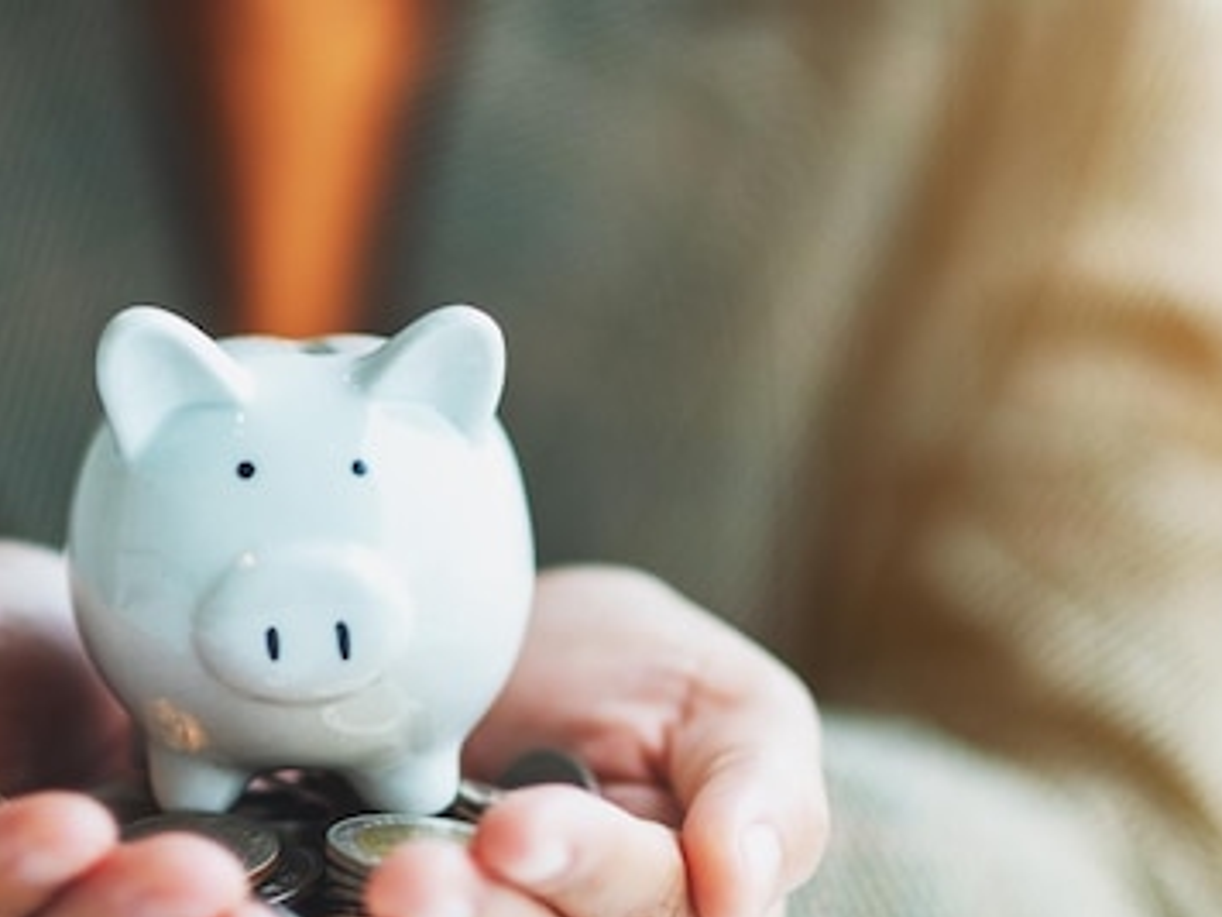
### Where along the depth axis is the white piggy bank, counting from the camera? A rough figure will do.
54 cm

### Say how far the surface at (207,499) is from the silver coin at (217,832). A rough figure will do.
5 cm

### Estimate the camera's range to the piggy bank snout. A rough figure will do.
54 cm

